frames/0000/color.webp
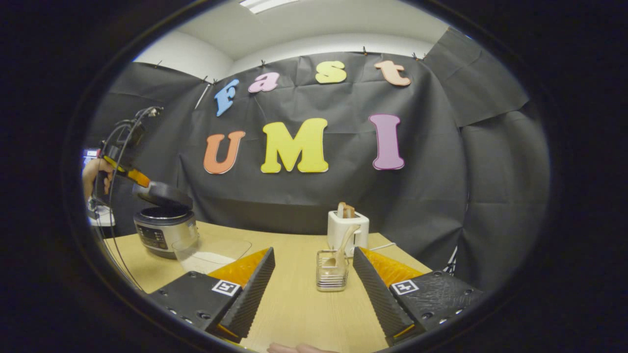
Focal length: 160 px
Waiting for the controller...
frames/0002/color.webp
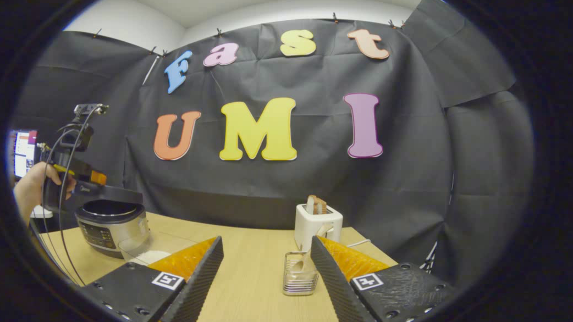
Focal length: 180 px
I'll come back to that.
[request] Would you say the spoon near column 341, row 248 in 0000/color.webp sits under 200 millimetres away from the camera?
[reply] No.
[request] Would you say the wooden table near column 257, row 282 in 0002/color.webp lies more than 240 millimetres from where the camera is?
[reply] Yes.
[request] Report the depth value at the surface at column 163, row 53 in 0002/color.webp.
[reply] About 994 millimetres.
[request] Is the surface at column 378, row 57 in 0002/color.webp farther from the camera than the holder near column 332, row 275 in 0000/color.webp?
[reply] Yes.
